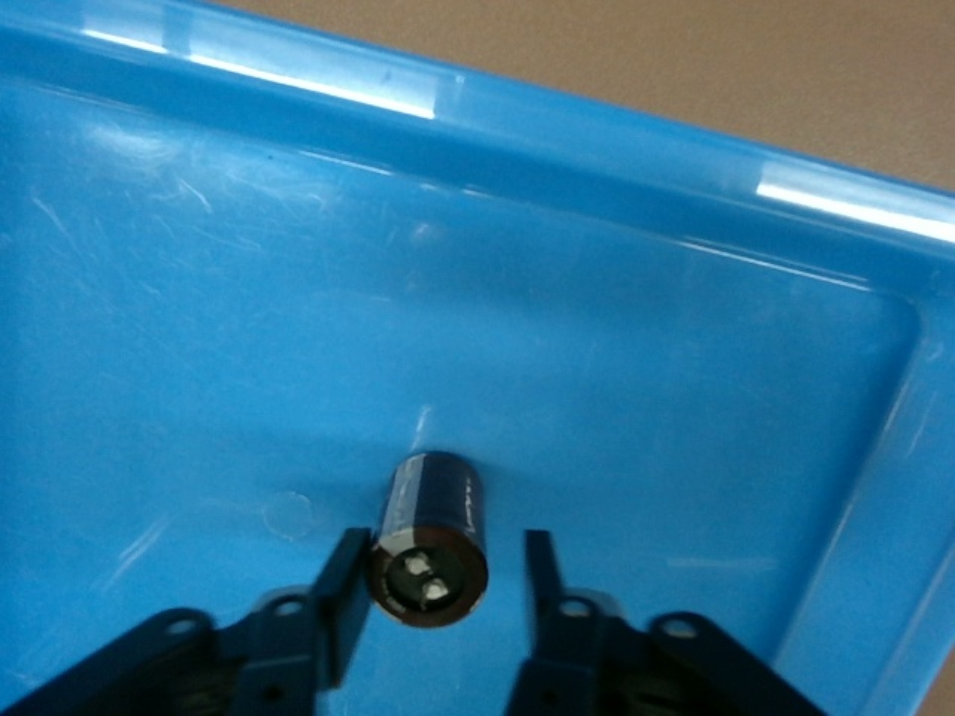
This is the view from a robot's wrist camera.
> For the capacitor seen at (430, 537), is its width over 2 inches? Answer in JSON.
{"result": false}
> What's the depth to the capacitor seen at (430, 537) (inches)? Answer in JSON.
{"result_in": 5.4}
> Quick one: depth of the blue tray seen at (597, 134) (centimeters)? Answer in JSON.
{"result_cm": 13.0}
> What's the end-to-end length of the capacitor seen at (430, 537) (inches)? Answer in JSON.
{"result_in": 1.9}
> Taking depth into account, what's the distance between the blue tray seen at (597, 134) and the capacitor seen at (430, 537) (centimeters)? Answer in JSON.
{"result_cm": 10.1}
